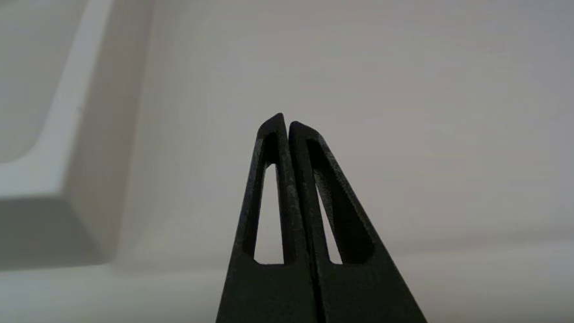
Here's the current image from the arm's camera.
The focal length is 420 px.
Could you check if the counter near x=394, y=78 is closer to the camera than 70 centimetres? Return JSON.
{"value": true}
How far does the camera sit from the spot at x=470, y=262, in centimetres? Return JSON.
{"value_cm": 19.3}
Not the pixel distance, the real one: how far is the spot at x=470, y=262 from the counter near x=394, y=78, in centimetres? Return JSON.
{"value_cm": 13.8}
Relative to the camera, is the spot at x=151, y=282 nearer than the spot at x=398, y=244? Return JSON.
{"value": true}
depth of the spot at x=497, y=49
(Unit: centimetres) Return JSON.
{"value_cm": 30.6}
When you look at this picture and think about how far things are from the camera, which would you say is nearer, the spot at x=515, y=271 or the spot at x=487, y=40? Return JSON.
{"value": "spot at x=515, y=271"}
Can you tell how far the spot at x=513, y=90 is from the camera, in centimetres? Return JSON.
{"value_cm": 28.0}
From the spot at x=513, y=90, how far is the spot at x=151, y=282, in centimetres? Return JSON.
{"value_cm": 25.0}
